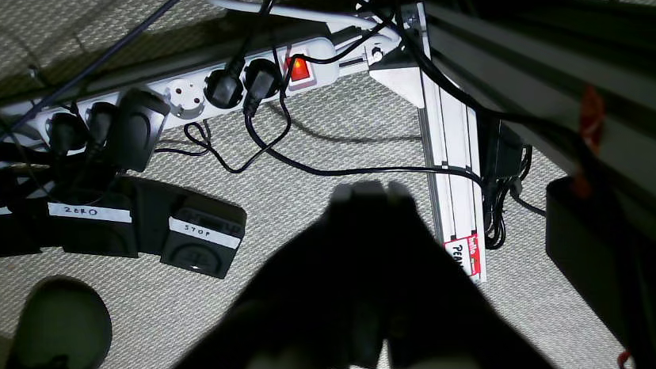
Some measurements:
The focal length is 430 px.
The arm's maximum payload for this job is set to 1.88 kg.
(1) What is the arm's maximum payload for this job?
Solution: The arm's maximum payload is 1.88 kg.
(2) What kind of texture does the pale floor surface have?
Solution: Woven, carpet-like texture
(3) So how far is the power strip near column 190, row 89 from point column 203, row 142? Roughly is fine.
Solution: about 4 inches
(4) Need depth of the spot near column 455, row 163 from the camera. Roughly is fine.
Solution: about 21 inches
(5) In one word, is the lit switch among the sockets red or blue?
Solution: Red
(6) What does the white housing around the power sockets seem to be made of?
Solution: Hard plastic
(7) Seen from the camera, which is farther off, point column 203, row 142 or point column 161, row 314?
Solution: point column 161, row 314
